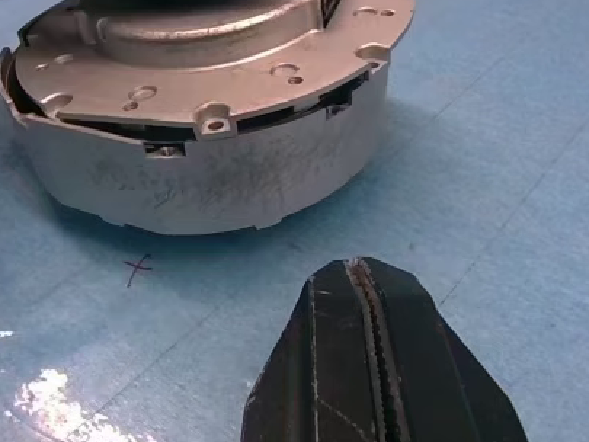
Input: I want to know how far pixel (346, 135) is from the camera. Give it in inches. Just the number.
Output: 4.9
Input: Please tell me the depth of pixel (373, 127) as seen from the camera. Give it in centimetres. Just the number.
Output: 13.2
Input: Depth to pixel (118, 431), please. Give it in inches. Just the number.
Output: 4.2
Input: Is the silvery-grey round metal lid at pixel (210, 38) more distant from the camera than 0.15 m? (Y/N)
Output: N
